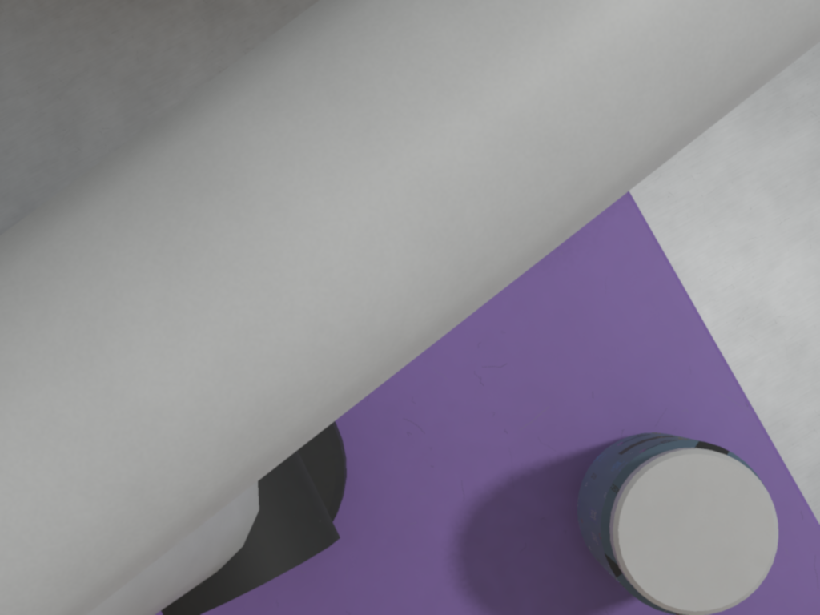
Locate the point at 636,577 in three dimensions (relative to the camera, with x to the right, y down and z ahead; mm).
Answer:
(95, 114, 640)

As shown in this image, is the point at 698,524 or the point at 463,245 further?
the point at 698,524

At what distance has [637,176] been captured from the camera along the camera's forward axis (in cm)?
27.4

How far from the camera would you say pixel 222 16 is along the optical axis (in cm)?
167.6

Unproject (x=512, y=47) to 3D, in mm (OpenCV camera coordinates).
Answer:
(17, -43, 248)

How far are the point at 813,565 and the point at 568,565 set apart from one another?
12.3 centimetres

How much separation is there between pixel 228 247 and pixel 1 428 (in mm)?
45

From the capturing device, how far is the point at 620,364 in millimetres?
764

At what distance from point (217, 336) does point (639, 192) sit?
4.783ft

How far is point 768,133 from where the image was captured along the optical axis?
1.668 metres

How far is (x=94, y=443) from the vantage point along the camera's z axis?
0.783 feet

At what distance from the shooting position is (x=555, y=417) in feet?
2.504

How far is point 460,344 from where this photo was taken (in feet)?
2.510

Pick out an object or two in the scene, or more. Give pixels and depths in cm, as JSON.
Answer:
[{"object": "jar", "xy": [678, 522], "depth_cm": 64.1}]

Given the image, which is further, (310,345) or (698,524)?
(698,524)

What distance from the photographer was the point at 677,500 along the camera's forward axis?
641 millimetres
